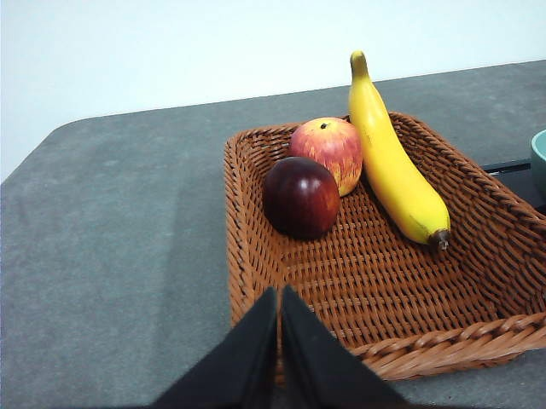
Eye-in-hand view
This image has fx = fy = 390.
depth to pixel (497,140) ... 47.6 centimeters
range to pixel (118,256) ... 33.9 centimeters
pixel (14,348) observed depth ... 26.3 centimeters
pixel (62,324) z distance from camera ... 27.9 centimeters
viewer distance to pixel (7,209) ... 42.3 centimeters
range pixel (118,256) to pixel (497,140) ... 44.7 centimeters
distance camera to pixel (124,396) ... 22.7 centimeters
3D distance between pixel (14,348) and pixel (113,64) ... 50.5 centimeters
